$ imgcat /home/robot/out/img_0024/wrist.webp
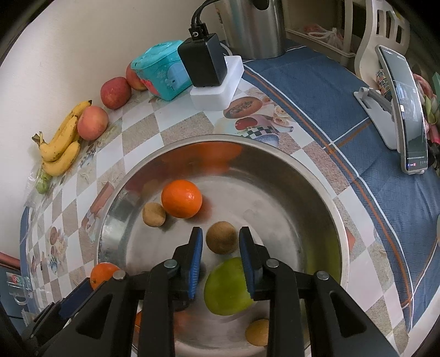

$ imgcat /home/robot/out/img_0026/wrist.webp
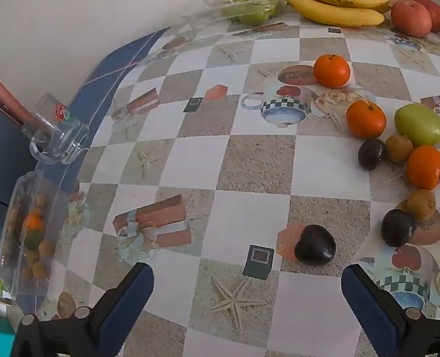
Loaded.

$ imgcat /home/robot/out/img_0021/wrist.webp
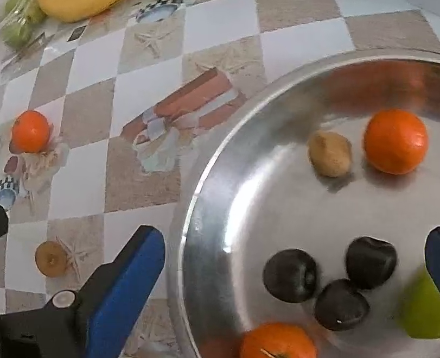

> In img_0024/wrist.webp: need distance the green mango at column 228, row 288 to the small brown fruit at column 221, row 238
roughly 38 millimeters
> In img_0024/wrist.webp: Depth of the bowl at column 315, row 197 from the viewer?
roughly 112 millimeters
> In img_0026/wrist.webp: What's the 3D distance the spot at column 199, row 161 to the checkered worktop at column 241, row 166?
roughly 47 millimeters
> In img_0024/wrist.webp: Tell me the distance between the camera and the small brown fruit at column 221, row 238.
roughly 121 millimeters
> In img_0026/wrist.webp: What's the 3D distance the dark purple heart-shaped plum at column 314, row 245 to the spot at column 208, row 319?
roughly 101 millimeters
